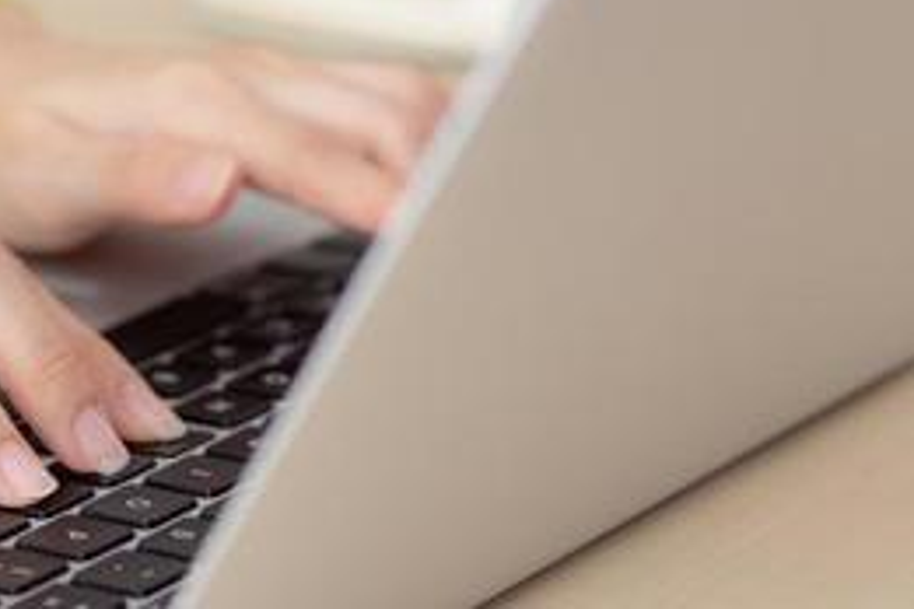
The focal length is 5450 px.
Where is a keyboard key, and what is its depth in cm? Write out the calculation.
Pixel: (173, 323)
Edges: (113, 344), (239, 302)
Span in the image = sqrt((239 - 113)^2 + (344 - 302)^2) = 133 px
True span ≈ 3.0 cm
Distance = focal length * true span / span in the image = 5450 * 3.0 / 133 = 122.9 cm
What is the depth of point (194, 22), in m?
1.57
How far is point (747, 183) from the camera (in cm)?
103.2
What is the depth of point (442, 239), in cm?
94.7
